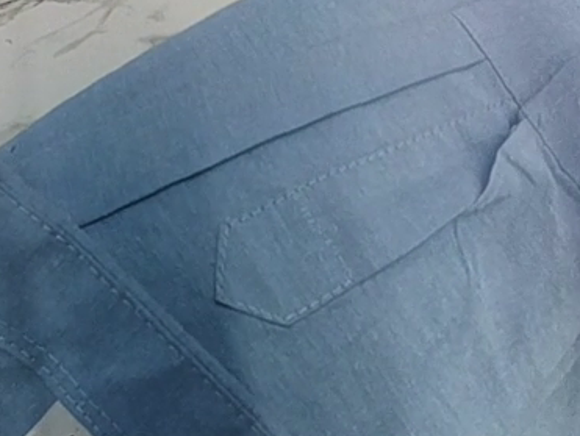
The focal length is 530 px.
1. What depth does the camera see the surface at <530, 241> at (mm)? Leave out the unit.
137
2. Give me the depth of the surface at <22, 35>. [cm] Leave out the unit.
13.7
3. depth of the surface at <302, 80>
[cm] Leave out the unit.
14.6
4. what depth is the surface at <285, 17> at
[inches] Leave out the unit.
5.8
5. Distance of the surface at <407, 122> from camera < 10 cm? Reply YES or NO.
NO
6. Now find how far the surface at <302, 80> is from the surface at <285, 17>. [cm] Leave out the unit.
2.1
